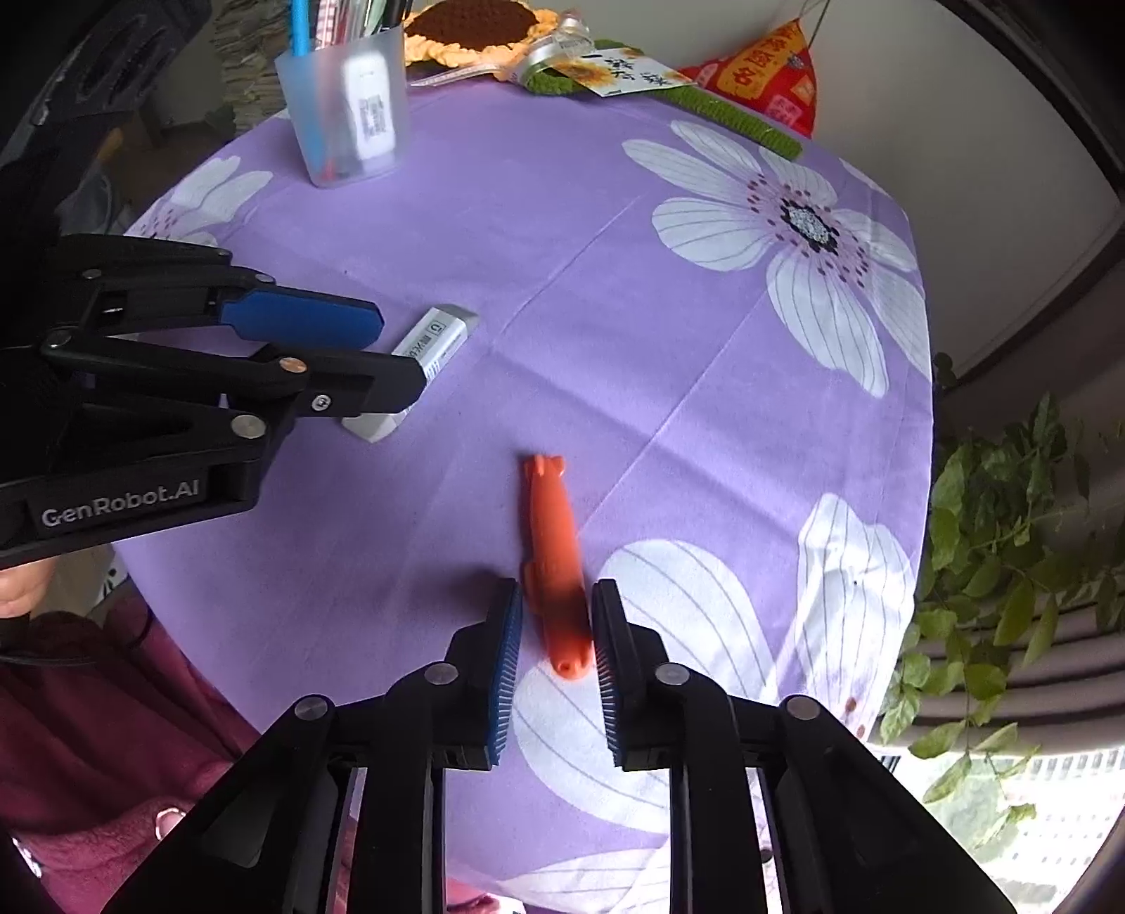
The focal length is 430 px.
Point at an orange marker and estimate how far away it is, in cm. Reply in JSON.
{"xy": [553, 585], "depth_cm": 12.4}
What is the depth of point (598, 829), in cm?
10.3
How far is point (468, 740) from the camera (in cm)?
6.7
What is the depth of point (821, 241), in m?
0.213
